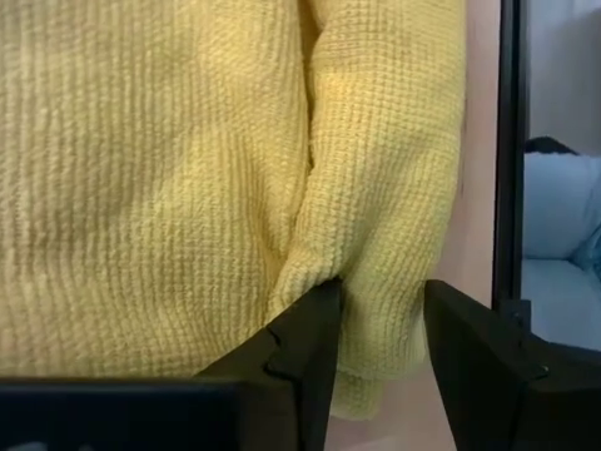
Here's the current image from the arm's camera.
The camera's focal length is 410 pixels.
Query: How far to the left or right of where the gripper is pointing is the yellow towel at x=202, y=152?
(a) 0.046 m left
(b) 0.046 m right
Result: a
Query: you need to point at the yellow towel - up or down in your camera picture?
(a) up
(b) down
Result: a
